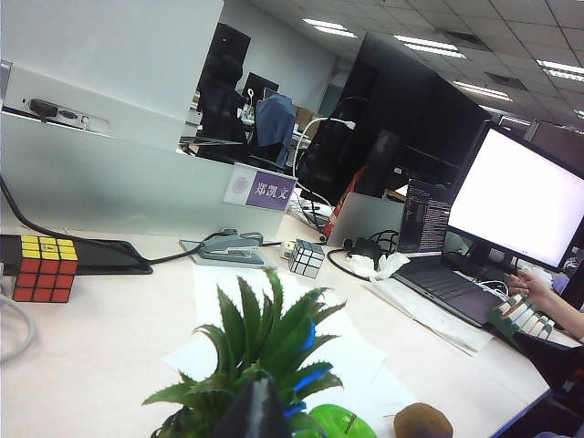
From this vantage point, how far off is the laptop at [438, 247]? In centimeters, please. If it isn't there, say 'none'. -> I'd say 130.8 cm.
